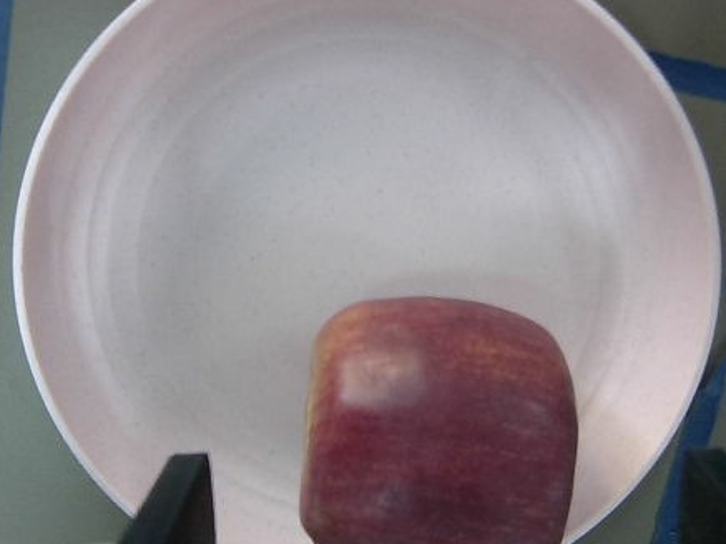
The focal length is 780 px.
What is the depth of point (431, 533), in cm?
17.5
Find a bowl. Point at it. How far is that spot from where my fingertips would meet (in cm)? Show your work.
Where the fingertips would meet: at (443, 475), depth ≈ 15.9 cm
Bowl: at (346, 110), depth ≈ 22.8 cm
Forward = object depth - fingertip depth = 22.8 - 15.9 = 6.9 cm
Right of the fingertips ≈ -2.3 cm
Down from the fingertips ≈ -9.0 cm
Distance = √(forward² + right² + down²) = √(6.9² + (-2.3)² + (-9.0)²) = 11.6 cm
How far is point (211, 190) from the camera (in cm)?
23.2
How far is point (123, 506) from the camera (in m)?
0.23
